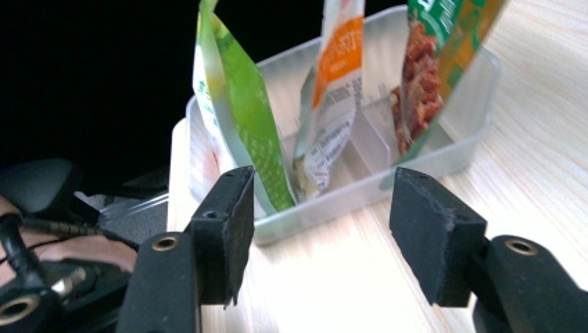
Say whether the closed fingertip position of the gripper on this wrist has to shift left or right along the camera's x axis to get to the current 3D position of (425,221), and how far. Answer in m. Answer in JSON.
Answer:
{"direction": "right", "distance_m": 0.027}

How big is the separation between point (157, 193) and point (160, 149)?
0.276 meters

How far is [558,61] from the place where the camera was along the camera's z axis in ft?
1.004

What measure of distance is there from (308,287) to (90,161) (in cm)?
109.2

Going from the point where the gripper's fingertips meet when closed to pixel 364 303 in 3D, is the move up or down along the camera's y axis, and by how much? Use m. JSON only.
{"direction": "down", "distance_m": 0.095}

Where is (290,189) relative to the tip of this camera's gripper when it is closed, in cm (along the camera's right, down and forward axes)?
(-1.1, 1.1, 12.2)

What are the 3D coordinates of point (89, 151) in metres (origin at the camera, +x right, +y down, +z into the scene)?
(-0.698, -0.049, 1.024)

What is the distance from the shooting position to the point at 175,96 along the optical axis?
0.944m

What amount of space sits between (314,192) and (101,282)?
14.7cm

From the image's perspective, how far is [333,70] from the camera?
0.721 ft

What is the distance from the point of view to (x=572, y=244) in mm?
206

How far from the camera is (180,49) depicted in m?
0.849

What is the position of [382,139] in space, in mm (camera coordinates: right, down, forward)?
(91, -28, 312)

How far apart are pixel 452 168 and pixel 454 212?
8.15 inches

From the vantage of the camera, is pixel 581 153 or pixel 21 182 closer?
pixel 581 153

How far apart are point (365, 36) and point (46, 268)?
303mm

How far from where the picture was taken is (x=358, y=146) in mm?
315

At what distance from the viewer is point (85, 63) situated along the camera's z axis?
82.7 centimetres

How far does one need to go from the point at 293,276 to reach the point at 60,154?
1096mm

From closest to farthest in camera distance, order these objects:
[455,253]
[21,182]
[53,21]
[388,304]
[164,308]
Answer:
[164,308] → [455,253] → [388,304] → [21,182] → [53,21]

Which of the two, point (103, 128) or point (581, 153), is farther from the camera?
point (103, 128)

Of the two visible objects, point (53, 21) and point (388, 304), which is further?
point (53, 21)

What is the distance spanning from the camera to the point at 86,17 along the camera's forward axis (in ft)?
2.475

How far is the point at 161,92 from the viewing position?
0.926 meters

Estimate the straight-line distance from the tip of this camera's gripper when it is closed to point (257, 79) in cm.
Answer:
13.1

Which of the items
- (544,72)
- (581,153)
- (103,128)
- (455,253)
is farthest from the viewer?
(103,128)

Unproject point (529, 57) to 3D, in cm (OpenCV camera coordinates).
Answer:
(25.3, -11.7, 32.1)
